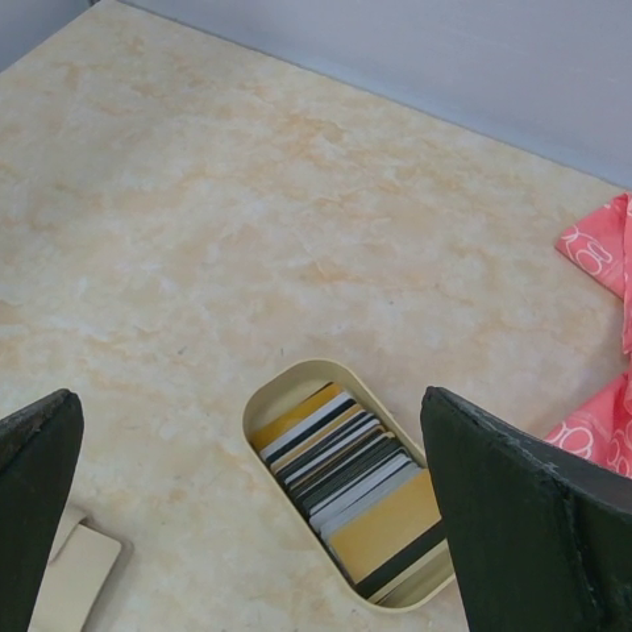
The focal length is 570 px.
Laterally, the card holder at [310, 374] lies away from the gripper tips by 4.0 cm right.
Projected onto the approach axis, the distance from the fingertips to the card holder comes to 18.4 cm.
